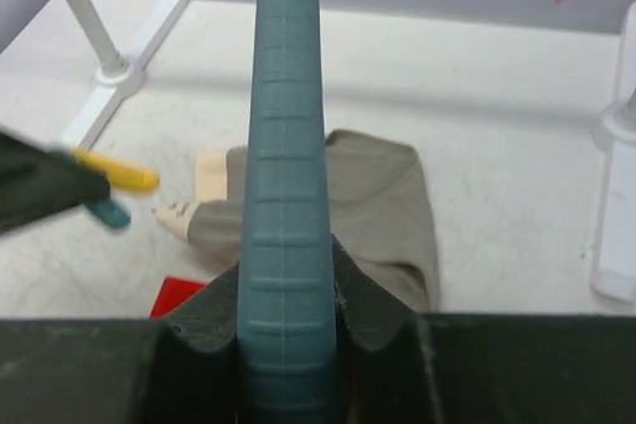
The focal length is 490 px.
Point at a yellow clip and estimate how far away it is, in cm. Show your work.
Location: (128, 176)
Opposite edges: (84, 164), (159, 185)
Size in the image = √((159 − 84)² + (185 − 164)²) = 78 px
True size ≈ 4.3 cm
Depth = focal length × true size / size in the image = 490 × 4.3 / 78 = 27.0 cm
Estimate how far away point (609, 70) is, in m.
0.535
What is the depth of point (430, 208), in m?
0.470
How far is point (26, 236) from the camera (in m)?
0.532
